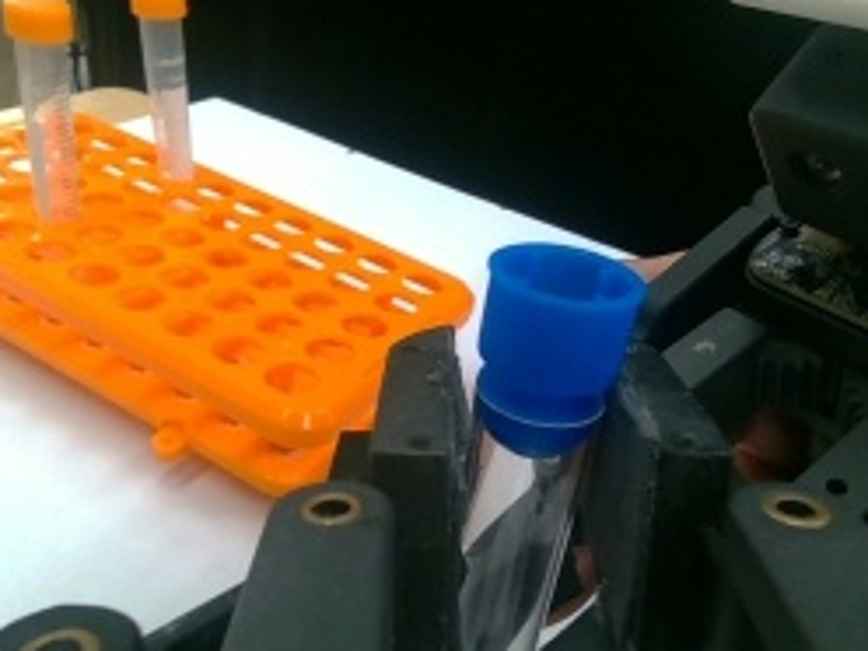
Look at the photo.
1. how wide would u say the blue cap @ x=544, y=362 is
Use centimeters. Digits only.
1.5
